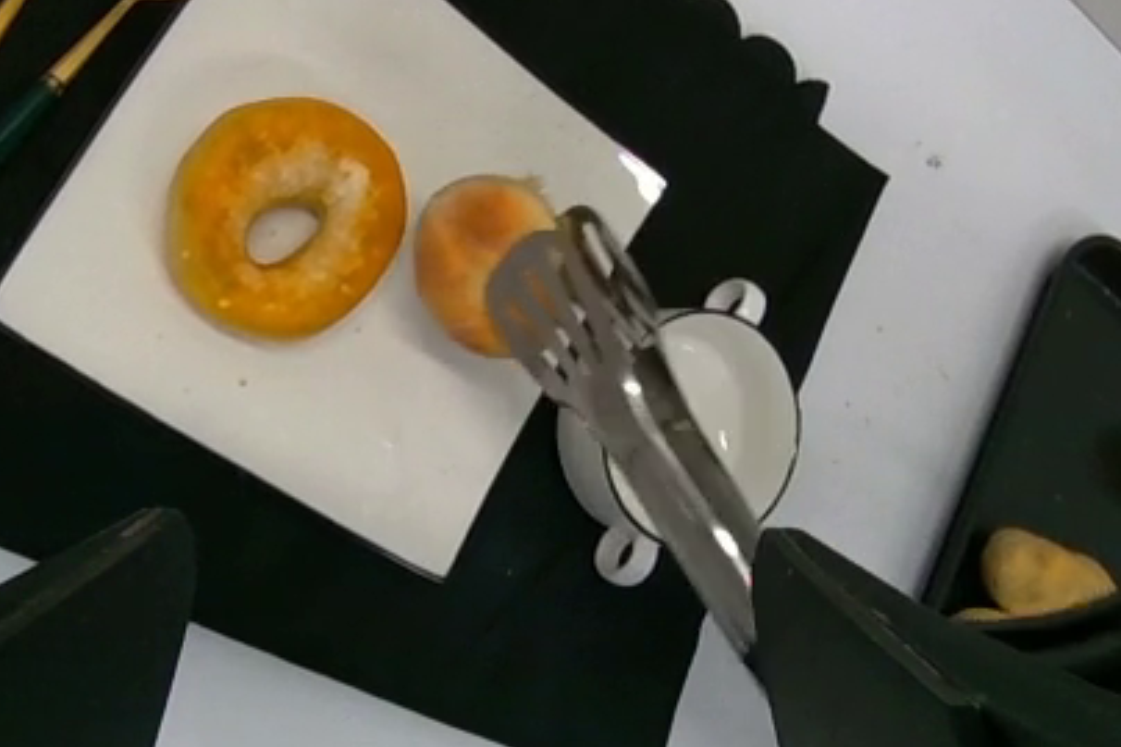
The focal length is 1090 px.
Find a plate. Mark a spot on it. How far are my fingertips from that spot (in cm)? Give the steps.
Where the fingertips would meet: at (466, 541), depth ≈ 14.9 cm
Plate: at (414, 423), depth ≈ 46.4 cm
Ahead = object depth - fingertip depth = 46.4 - 14.9 = 31.5 cm
Right of the fingertips ≈ -3.5 cm
Down from the fingertips ≈ -1.5 cm
Straight-line distance = sqrt(ahead^2 + right^2 + down^2) = sqrt(31.5^2 + (-3.5)^2 + (-1.5)^2) = 31.7 cm
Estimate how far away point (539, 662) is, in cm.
50.1
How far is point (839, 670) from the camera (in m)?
0.114
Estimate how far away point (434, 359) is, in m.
0.468
